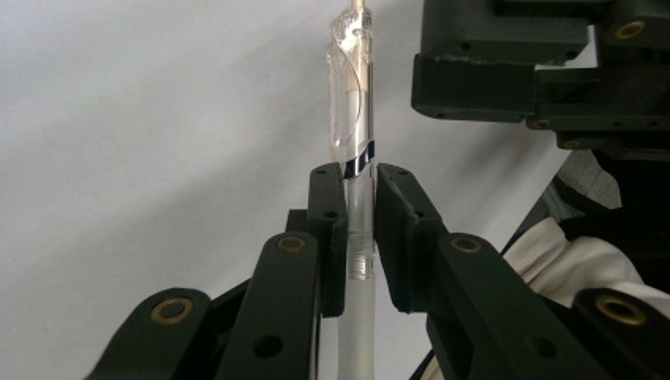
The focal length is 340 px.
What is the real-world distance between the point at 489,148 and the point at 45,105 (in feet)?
0.675

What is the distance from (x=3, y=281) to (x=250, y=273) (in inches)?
2.90

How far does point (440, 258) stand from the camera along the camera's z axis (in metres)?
0.072

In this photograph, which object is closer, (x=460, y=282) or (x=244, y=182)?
(x=460, y=282)

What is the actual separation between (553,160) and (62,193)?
0.262m

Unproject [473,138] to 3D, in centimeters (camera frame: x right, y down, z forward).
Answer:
(7.9, -3.0, 19.6)

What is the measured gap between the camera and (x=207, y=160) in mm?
131

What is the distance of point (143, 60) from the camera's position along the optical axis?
0.410 ft

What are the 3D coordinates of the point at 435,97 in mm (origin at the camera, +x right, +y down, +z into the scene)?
(35, -33, 120)

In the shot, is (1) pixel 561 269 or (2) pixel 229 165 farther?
(1) pixel 561 269

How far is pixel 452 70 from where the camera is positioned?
12.1 centimetres

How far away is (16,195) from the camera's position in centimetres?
10.6

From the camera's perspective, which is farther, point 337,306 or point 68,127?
point 68,127

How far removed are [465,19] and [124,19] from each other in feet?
0.385

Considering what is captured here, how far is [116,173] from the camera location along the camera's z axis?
0.387ft

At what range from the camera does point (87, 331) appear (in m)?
0.110

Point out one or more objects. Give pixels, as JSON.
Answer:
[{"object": "clear pen", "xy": [353, 143]}]

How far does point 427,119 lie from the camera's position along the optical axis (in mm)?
182
